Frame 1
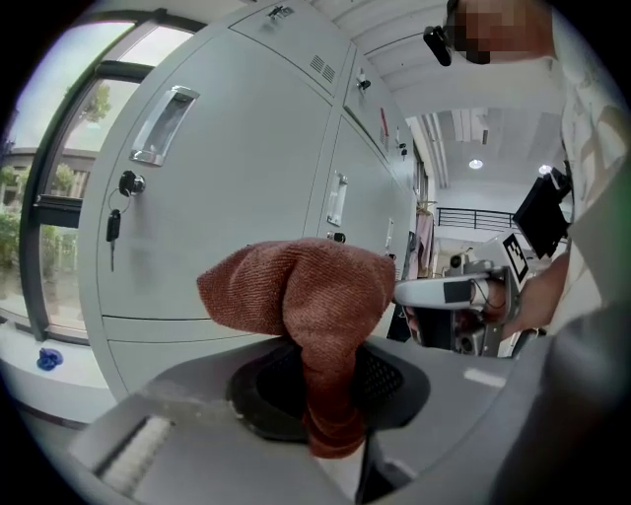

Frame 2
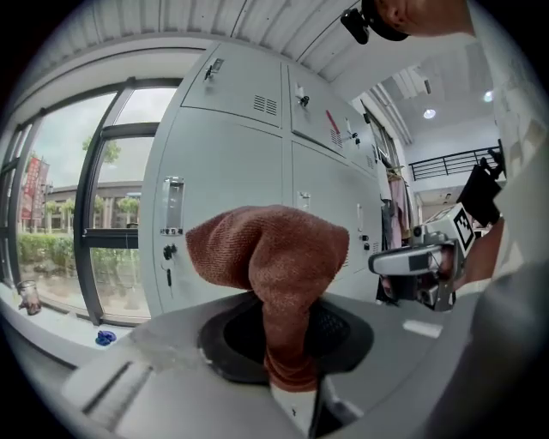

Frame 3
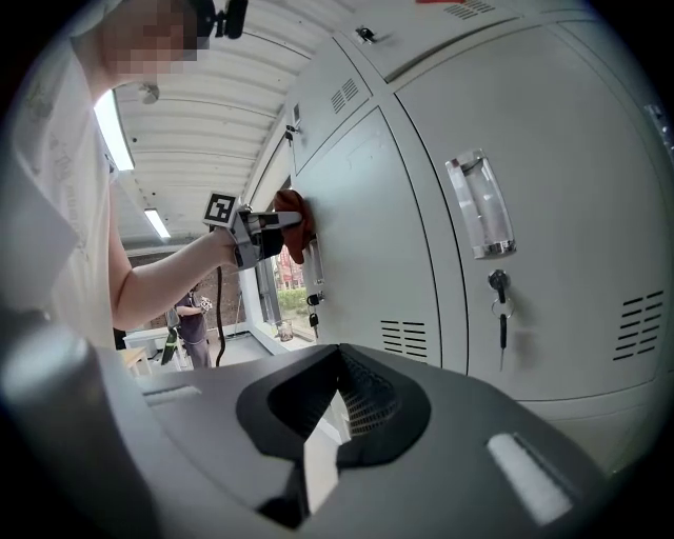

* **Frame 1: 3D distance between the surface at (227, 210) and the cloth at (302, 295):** 154 mm.
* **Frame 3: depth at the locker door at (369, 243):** 200 mm.
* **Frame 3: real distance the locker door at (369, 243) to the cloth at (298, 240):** 162 mm.
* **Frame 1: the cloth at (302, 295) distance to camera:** 71 mm.
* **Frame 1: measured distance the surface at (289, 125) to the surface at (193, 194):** 178 mm.
